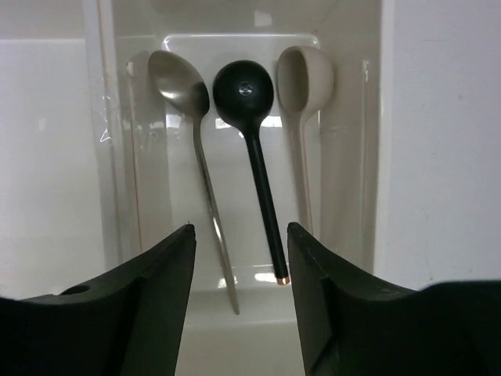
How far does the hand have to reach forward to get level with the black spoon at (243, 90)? 10.5 cm
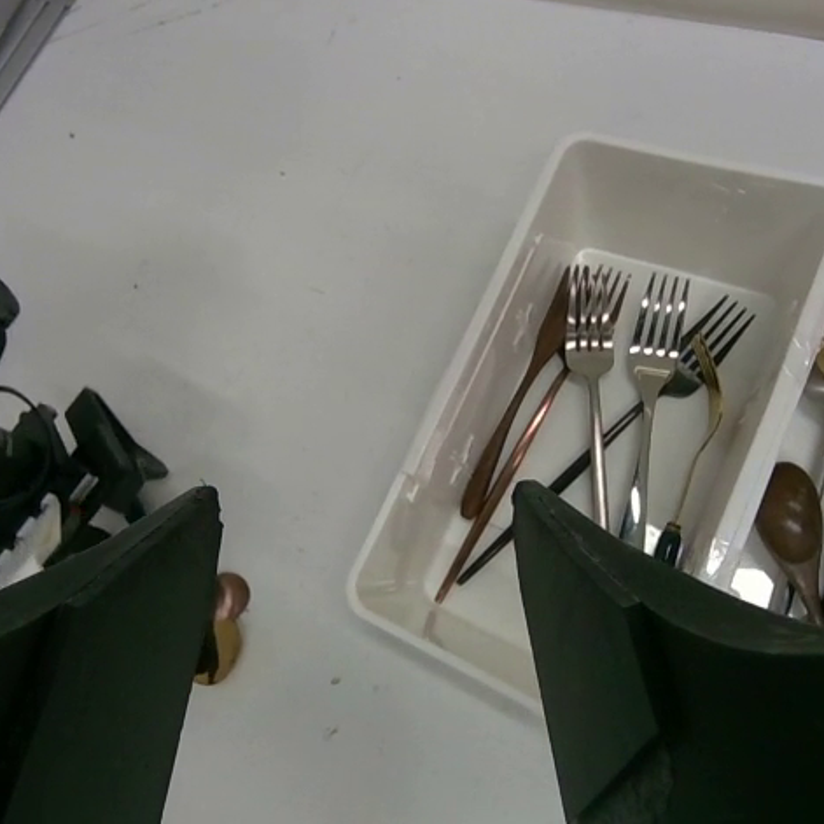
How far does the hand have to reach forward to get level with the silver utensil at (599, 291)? 23.4 cm
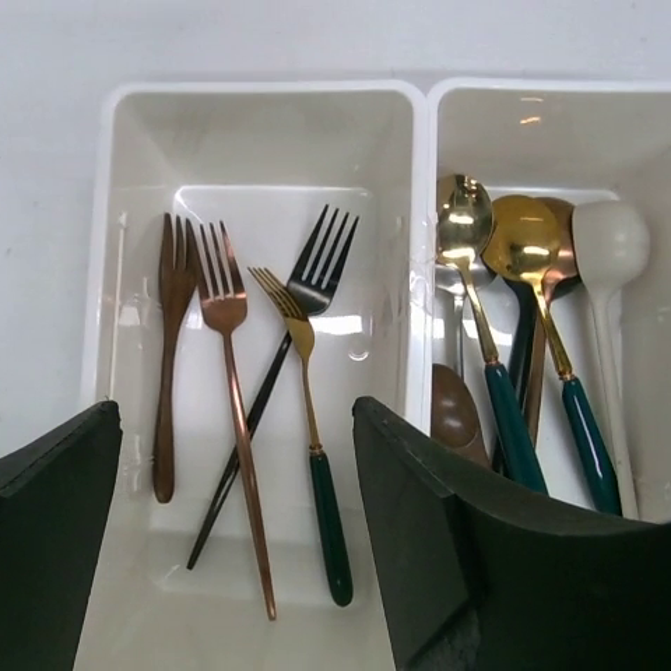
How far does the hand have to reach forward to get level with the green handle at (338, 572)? 1.2 cm
